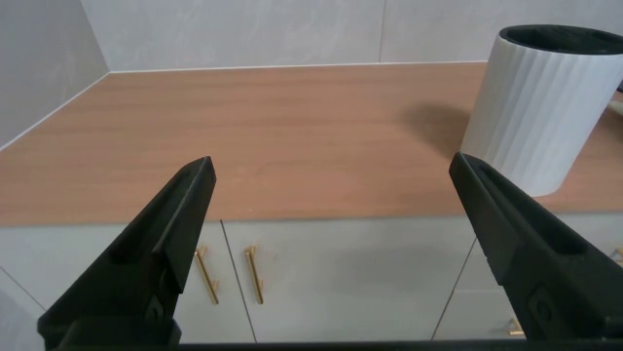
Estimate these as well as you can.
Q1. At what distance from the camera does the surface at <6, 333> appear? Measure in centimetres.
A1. 58

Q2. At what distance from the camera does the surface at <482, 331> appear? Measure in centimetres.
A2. 75

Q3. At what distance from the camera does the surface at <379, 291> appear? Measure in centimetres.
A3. 61

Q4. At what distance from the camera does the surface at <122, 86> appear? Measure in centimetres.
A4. 82

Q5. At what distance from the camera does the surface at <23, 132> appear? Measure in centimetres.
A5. 63

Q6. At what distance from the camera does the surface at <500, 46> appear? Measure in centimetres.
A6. 41

